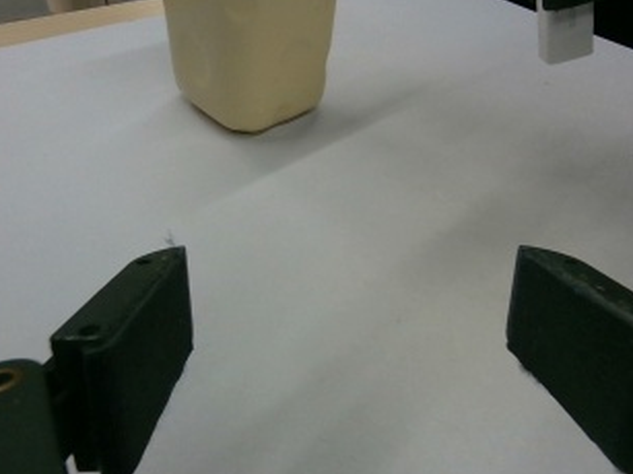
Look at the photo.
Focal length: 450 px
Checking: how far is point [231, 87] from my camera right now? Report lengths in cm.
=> 26.1 centimeters
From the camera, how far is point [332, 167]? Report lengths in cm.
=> 27.7 centimeters
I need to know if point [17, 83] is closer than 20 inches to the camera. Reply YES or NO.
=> YES
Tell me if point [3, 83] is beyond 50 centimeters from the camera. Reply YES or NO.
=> NO
